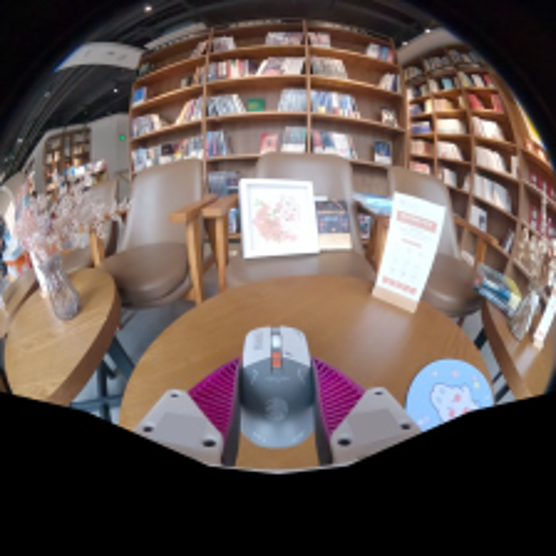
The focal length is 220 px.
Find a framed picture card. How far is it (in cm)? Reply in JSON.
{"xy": [279, 217], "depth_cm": 79.0}
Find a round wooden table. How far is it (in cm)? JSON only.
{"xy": [323, 313], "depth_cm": 38.5}
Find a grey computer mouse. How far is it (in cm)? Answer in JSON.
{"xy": [276, 390], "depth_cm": 11.9}
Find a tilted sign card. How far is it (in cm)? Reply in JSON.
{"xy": [408, 251], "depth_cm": 35.6}
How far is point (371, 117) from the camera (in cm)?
148.9
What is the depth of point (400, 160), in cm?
151.8
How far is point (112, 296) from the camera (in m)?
0.398
